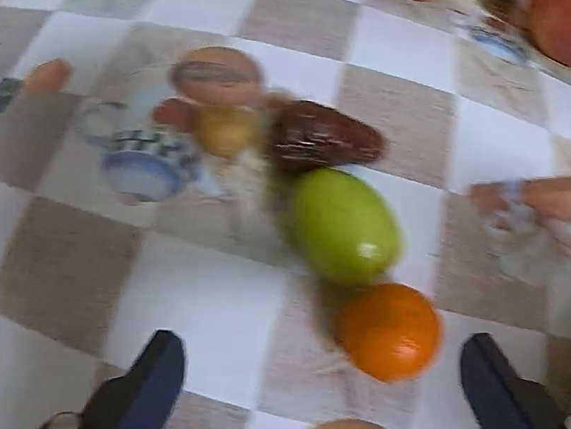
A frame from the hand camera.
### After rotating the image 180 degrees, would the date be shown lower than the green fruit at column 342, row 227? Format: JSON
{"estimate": "yes"}

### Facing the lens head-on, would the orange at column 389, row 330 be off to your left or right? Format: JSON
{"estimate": "left"}

